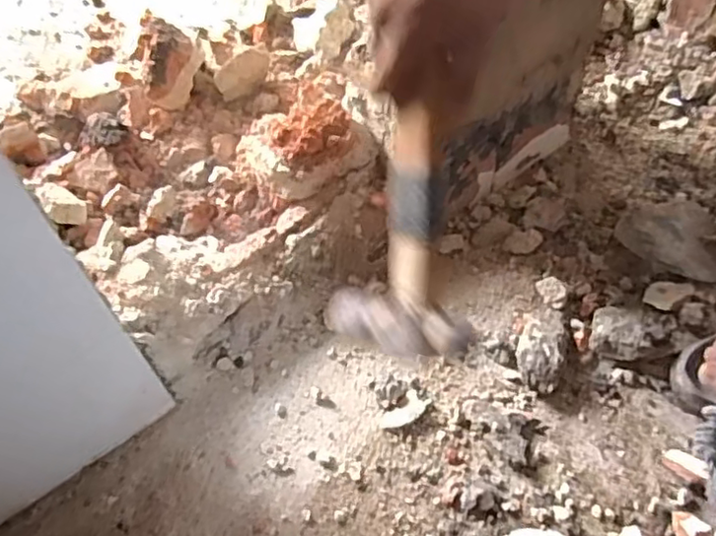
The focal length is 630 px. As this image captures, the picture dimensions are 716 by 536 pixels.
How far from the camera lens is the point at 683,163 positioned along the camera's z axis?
2.347 ft

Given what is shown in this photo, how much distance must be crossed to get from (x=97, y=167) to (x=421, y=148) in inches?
17.40

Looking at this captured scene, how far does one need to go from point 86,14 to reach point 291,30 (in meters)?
0.319

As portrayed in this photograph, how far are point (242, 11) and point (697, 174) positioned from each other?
0.634 metres

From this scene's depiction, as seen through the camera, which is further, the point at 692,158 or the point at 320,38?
the point at 320,38

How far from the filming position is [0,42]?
89.7 centimetres

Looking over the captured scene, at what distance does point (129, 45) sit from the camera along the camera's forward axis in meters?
0.880

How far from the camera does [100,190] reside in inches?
27.19

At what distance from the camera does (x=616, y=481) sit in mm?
529

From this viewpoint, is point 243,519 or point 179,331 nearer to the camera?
point 243,519

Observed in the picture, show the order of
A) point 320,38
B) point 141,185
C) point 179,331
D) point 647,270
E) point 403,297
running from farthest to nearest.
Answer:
point 320,38
point 141,185
point 647,270
point 179,331
point 403,297

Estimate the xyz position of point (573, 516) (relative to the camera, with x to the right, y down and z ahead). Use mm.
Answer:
(175, 202, 513)

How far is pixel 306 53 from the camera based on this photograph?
2.704 ft

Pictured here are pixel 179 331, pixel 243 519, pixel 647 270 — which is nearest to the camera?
pixel 243 519

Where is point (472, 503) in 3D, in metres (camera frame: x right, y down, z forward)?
(0.095, 0.194, 0.520)

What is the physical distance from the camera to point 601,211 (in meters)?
0.692

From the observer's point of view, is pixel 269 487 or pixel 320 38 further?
pixel 320 38

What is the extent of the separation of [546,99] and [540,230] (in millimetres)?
142

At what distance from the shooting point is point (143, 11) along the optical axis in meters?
0.925

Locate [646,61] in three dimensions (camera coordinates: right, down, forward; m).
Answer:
(0.366, -0.262, 0.801)

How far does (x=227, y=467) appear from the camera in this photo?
55.3 cm

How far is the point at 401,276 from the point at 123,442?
12.90 inches

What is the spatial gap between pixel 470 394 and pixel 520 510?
0.351 feet
